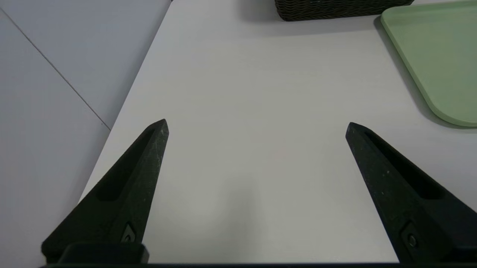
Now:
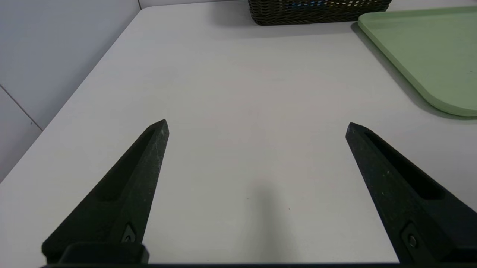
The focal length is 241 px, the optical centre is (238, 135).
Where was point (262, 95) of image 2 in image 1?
[285, 100]
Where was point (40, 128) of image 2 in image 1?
[108, 128]
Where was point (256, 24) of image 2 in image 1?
[282, 19]
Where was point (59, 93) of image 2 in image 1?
[116, 96]
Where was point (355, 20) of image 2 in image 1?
[379, 14]
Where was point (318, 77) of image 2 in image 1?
[336, 81]
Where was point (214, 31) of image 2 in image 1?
[242, 28]
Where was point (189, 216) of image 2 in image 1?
[229, 204]
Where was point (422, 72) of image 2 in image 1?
[435, 77]
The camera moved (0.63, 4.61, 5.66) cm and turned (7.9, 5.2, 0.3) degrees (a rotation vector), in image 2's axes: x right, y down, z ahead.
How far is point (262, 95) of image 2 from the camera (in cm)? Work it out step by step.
Same point in image 1: (285, 100)
Lens distortion: small
Corrected for the turn = (285, 100) rotated by (-7.9, -5.2, -0.3) degrees = (262, 134)
Parallax in y = 134 − 95 = 39 px
Pixels from centre = 134 − 135 = -1 px
Depth = (focal length × move down − pixels from centre × move ahead) ÷ parallax = (241 × 4.61 − (-1) × 5.66) ÷ 39 = (1111.01 − (-5.66)) ÷ 39 = 1116.67 ÷ 39 = 28.6 cm
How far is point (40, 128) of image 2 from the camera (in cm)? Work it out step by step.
Same point in image 1: (108, 128)
Lens distortion: small
Corrected for the turn = (108, 128) rotated by (-7.9, -5.2, -0.3) degrees = (77, 163)
Parallax in x = 77 − 40 = 37 px
Pixels from centre = 77 − 238 = -161 px
Depth = (focal length × move right − pixels from centre × move ahead) ÷ parallax = (241 × 0.63 − (-161) × 5.66) ÷ 37 = (151.83 − (-911.26)) ÷ 37 = 1063.09 ÷ 37 = 28.7 cm
